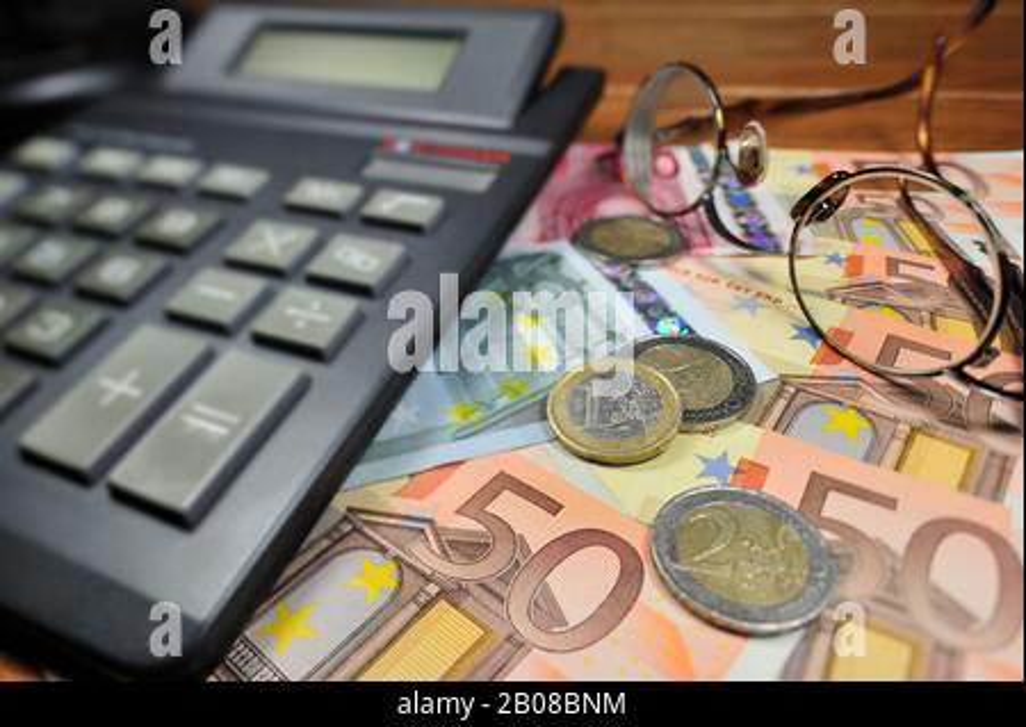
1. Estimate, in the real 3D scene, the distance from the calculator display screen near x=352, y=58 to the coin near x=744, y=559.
18.3 cm
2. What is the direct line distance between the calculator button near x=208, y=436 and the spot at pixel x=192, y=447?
0.3 cm
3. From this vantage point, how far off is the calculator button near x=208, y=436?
15.7 cm
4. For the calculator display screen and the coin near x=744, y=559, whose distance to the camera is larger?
The calculator display screen
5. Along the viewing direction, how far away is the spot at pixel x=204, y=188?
22.4 cm
